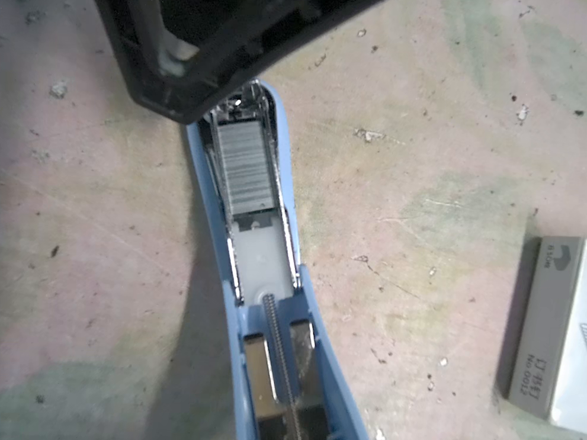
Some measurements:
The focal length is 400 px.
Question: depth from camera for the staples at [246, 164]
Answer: approximately 0.106 meters

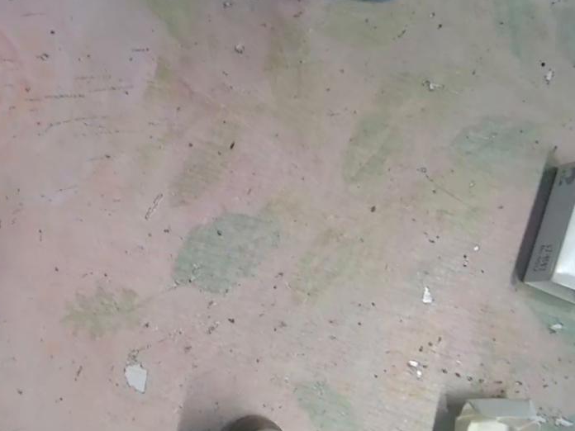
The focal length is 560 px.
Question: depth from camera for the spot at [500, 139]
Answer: approximately 0.291 meters

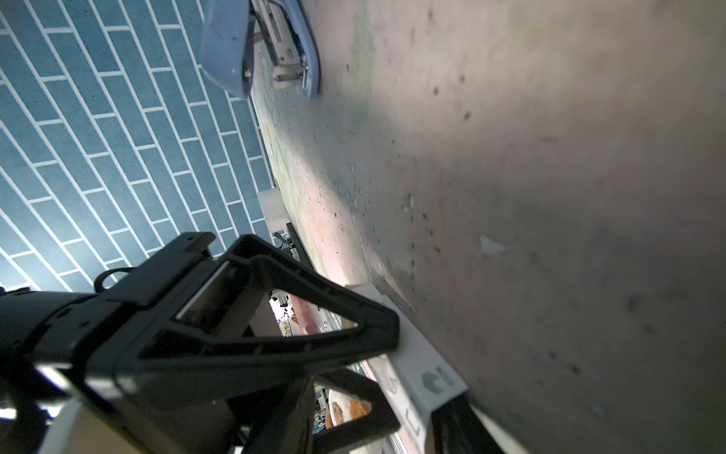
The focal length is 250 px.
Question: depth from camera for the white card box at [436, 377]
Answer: approximately 0.084 meters

